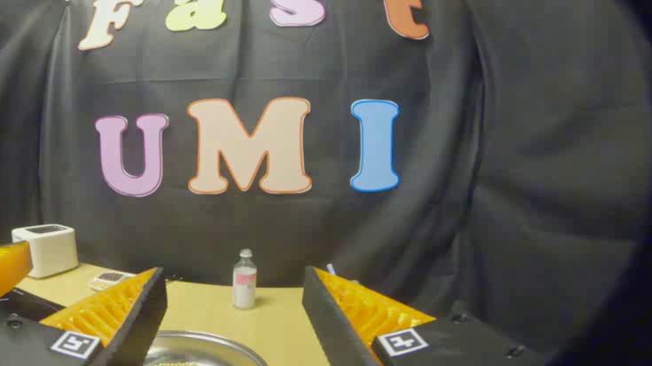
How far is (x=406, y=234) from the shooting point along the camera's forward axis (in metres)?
0.915

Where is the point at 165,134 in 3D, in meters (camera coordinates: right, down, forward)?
(-0.490, -0.169, 0.769)

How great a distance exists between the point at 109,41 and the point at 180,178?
0.665m

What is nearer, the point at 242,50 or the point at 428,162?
the point at 242,50

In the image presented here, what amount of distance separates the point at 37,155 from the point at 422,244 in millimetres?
1433

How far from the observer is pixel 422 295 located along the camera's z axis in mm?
948

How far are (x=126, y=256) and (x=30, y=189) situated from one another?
476 millimetres

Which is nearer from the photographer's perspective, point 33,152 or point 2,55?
point 2,55

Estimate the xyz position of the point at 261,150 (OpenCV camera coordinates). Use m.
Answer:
(-0.190, -0.108, 0.825)

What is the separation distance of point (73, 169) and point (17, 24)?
0.701m

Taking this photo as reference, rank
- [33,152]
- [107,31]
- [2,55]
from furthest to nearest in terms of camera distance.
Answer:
[107,31], [33,152], [2,55]

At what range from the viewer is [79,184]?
0.716 metres

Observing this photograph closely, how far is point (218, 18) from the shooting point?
0.774 metres

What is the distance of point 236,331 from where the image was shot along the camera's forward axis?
56.4cm

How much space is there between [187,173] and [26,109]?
2.277ft

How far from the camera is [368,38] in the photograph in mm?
873

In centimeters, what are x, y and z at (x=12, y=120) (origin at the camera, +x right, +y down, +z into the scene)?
(-100.7, -21.7, 48.4)

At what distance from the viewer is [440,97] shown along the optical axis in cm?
92.0

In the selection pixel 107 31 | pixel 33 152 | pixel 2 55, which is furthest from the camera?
pixel 107 31

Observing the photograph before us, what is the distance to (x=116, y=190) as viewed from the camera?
0.748 m

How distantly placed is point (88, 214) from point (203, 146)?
1.697 feet

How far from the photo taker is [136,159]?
0.753 metres

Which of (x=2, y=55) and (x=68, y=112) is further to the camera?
(x=68, y=112)
